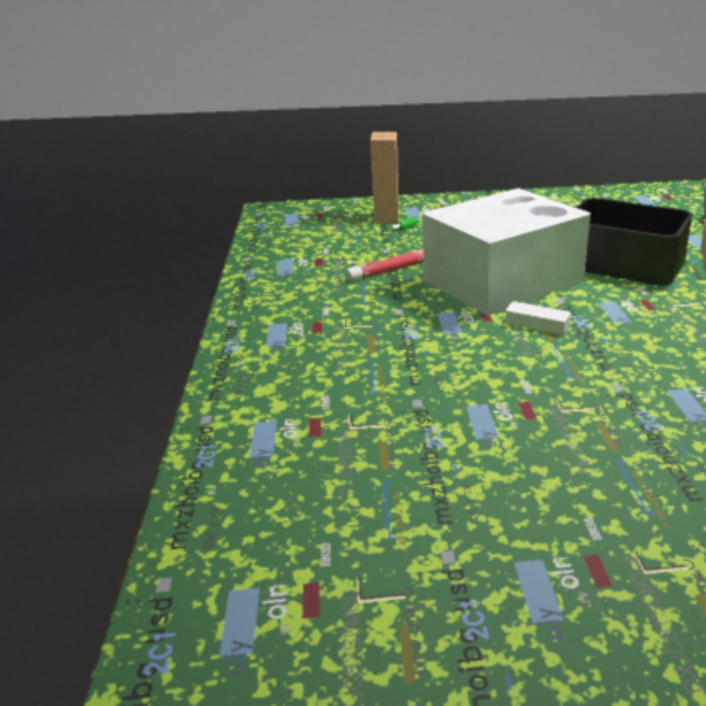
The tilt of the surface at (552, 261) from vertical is 0°.
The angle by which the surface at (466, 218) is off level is 0°.
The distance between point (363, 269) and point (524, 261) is 167 mm.
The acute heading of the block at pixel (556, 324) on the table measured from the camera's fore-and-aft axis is 57°.
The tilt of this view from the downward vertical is 60°.
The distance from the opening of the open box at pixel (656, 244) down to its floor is 48 mm.
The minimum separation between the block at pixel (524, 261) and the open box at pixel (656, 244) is 10 mm.
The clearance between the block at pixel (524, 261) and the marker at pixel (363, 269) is 30 mm.
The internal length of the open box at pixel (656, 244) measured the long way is 108 mm.
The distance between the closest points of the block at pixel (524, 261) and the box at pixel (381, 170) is 155 mm.
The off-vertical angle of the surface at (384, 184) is 0°.
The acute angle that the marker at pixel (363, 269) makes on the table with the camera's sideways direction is 28°.
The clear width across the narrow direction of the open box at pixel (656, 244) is 83 mm.
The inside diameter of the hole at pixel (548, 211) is 37 mm.
